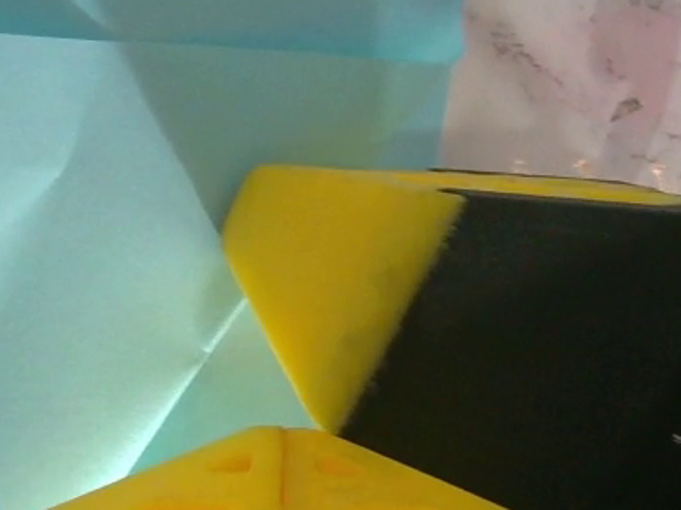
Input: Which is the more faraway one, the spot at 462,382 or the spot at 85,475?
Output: the spot at 85,475
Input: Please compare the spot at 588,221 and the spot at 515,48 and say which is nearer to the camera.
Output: the spot at 588,221
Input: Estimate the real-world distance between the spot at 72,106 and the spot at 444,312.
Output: ~0.055 m
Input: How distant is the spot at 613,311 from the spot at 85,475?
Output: ~0.081 m
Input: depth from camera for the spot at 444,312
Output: ~0.082 m
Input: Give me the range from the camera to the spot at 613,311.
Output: ~0.079 m
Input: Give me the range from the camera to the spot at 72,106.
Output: ~0.088 m
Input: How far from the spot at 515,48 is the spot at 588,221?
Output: ~0.080 m
